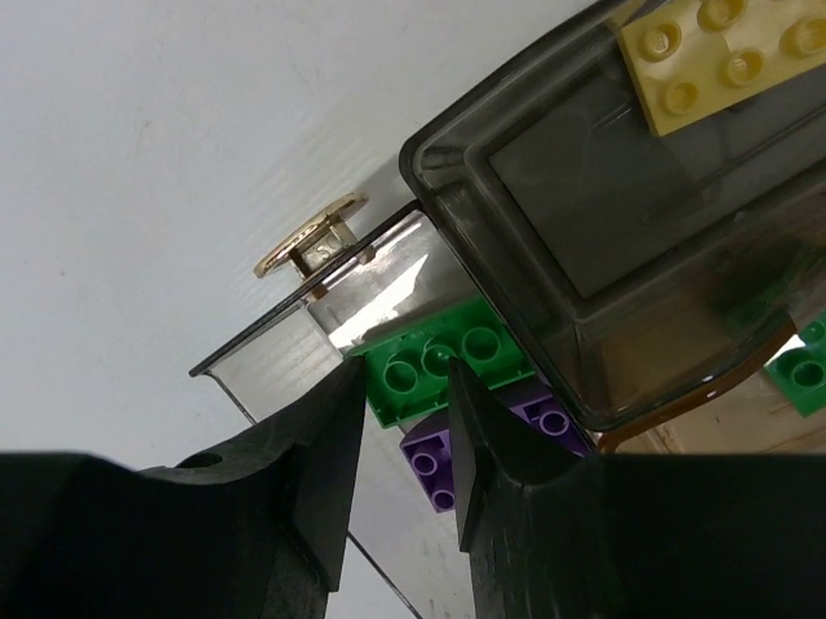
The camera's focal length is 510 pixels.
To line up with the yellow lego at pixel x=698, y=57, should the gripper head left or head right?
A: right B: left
A
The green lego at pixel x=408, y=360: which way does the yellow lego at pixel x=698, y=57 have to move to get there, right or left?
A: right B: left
B
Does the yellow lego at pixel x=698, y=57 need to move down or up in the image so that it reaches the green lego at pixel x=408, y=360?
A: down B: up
A
